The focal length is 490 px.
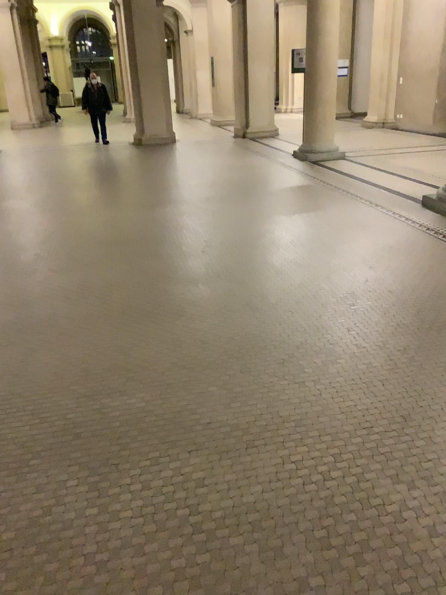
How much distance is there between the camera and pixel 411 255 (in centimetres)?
404

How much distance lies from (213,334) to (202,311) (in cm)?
33

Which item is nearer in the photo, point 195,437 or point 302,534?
point 302,534

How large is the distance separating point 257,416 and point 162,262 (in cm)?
212

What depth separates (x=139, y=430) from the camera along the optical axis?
7.05ft

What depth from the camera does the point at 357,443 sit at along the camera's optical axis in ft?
6.59

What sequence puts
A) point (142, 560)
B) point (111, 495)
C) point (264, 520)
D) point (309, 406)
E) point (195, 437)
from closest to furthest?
point (142, 560) → point (264, 520) → point (111, 495) → point (195, 437) → point (309, 406)

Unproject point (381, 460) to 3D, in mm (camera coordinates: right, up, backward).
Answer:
(617, -657, -1916)

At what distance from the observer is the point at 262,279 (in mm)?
3676

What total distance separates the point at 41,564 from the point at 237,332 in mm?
1662

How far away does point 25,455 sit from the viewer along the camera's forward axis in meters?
2.03

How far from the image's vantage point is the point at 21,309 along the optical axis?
339 centimetres

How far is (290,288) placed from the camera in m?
3.50

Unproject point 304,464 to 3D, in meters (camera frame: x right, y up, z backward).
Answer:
(0.32, -0.67, -1.92)

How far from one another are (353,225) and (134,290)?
2405mm

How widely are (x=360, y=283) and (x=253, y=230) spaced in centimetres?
149

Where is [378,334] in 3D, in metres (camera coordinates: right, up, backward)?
(0.90, -0.25, -2.84)

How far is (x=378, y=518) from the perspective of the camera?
1667 mm

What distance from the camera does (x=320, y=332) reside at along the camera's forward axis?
290cm

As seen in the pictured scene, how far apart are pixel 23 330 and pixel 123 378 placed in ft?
3.11

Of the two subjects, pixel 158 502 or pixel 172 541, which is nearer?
pixel 172 541

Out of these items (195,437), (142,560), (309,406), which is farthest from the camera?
(309,406)
